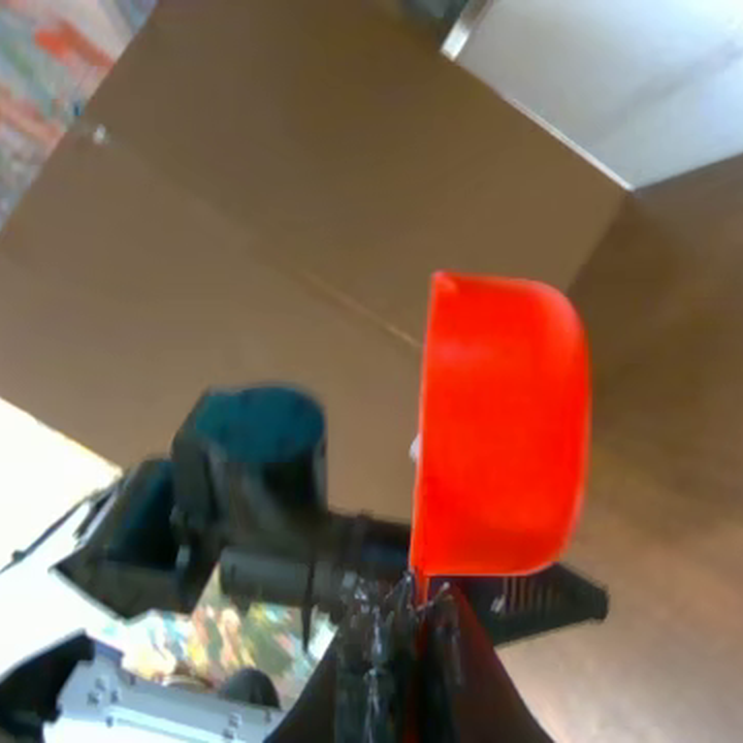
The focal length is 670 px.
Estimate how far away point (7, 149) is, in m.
1.746
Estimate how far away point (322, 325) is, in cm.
100.6
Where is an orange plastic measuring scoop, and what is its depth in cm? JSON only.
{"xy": [502, 405], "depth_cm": 9.6}
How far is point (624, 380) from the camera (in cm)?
75.3
